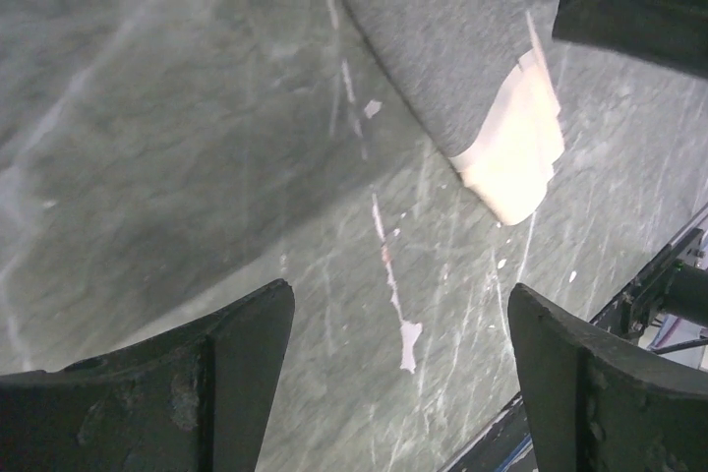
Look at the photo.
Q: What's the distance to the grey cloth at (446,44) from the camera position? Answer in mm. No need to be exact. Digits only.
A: 183
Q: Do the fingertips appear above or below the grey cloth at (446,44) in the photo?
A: below
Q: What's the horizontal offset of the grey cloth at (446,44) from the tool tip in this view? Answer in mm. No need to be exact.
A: right by 19
